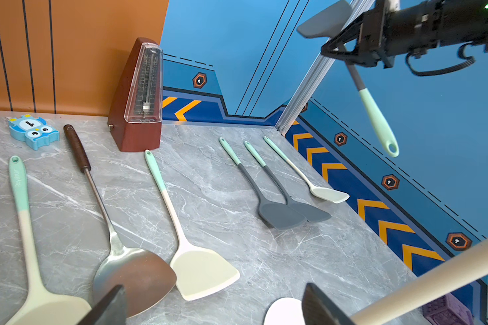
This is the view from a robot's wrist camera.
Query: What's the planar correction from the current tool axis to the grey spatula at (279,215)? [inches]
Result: 5.5 in right, 8.6 in down
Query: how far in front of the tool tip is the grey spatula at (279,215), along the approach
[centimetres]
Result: 33.3 cm
